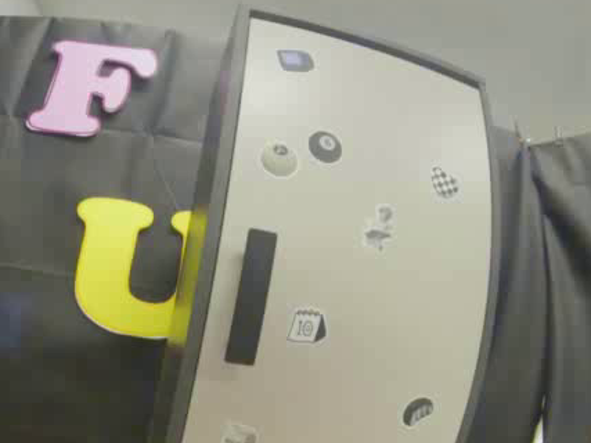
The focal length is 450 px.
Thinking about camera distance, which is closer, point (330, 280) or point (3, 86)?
point (330, 280)

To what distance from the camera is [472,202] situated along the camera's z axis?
0.571 metres

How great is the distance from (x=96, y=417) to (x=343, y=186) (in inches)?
28.10

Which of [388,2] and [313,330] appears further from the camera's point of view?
[388,2]

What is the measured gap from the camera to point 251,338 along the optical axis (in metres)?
0.403

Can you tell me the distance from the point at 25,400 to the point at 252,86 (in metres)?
0.799

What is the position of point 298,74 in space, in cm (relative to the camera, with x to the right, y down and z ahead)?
(1.5, -20.8, 52.9)

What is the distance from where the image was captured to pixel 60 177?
87.2 cm

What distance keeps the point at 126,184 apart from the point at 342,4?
2.115 metres

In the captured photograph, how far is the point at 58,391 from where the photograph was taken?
73.5cm

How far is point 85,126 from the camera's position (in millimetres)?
934

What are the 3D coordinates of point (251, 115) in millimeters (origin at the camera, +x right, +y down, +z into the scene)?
(-44, -137, 492)

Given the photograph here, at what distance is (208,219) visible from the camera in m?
0.454

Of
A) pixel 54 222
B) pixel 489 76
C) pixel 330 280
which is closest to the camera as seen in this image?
pixel 330 280

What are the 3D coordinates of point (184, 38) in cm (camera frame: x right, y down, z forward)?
(-26.2, -58.9, 111.6)

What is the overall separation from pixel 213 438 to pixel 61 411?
1.763 feet

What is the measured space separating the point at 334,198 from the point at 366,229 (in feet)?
0.173

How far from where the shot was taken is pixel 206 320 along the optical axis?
1.396ft

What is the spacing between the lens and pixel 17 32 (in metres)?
0.950

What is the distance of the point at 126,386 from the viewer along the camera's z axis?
31.10 inches

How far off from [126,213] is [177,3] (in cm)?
218.2

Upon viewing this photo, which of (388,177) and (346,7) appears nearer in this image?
(388,177)

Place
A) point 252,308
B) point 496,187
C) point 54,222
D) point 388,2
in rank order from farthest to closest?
point 388,2
point 54,222
point 496,187
point 252,308
